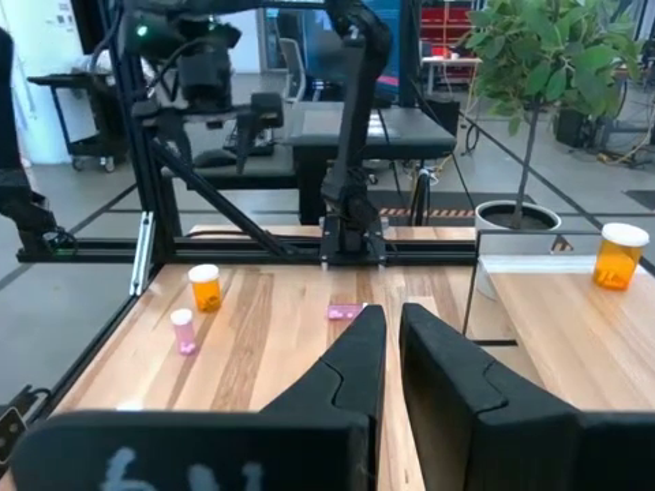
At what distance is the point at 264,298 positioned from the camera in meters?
0.747

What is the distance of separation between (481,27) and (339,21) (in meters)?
0.223

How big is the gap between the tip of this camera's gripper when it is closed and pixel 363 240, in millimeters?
731

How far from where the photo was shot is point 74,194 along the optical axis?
11.077ft

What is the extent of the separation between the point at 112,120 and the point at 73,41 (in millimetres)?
733

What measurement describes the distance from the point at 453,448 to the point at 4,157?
0.940 metres

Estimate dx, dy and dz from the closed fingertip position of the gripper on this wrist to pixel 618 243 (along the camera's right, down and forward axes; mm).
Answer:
(297, -21, 346)

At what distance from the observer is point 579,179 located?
373.2cm

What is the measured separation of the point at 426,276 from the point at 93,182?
3.518 m

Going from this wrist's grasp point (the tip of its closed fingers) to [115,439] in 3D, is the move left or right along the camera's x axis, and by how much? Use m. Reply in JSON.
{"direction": "left", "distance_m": 0.033}

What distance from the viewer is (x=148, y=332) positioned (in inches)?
26.45

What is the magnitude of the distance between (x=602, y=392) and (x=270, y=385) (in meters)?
0.375

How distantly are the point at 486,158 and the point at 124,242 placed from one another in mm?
3943

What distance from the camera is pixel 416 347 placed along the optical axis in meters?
0.087

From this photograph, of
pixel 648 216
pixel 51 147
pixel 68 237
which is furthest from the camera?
pixel 51 147

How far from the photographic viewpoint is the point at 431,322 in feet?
0.294

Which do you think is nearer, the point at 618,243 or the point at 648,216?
the point at 618,243

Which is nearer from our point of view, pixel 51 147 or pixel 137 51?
pixel 137 51

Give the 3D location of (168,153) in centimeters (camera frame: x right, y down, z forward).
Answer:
(-26.8, -15.6, 76.0)

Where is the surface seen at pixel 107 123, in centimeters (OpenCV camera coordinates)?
(-176.7, -98.3, 362.7)

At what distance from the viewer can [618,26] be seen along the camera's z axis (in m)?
0.525

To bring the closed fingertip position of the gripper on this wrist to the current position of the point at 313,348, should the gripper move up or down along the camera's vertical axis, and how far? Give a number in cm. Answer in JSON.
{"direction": "down", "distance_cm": 12.8}

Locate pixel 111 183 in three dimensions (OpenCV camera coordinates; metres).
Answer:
(-1.706, -0.492, 3.571)

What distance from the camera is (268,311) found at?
2.332ft

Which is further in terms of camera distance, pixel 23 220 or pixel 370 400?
pixel 23 220

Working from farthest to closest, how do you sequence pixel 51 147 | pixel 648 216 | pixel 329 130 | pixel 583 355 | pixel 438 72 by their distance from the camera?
pixel 438 72, pixel 51 147, pixel 648 216, pixel 329 130, pixel 583 355

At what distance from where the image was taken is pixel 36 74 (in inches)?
144.04
